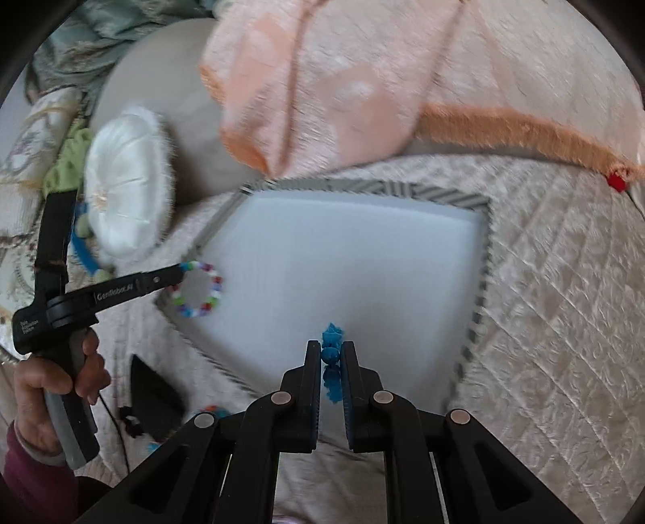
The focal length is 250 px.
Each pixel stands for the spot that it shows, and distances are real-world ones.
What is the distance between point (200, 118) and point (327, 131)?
276 millimetres

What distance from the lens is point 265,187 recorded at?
0.344 m

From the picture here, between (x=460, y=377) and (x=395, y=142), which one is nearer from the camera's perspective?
(x=460, y=377)

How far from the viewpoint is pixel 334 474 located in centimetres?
13.8

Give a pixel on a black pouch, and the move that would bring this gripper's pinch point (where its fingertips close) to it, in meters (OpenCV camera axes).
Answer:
[155,396], offset (-0.172, 0.075, 0.060)

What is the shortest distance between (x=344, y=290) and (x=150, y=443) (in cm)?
28.0

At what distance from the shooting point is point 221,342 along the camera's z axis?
237 mm

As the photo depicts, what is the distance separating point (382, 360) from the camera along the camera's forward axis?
6.85 inches

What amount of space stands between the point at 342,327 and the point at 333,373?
0.285 feet

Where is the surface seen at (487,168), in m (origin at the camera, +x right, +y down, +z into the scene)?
(0.215, -0.156, 0.250)

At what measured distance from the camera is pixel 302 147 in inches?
13.74

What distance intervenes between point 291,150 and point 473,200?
0.291 meters

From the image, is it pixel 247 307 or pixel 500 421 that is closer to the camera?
pixel 500 421

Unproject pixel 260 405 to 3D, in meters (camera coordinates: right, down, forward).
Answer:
(-0.020, 0.036, 0.068)

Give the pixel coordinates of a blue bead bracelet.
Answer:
(331, 354)

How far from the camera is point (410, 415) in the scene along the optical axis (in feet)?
0.205

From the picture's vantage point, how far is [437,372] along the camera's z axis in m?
0.153

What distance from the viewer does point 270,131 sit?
328 millimetres

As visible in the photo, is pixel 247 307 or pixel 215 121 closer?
pixel 247 307
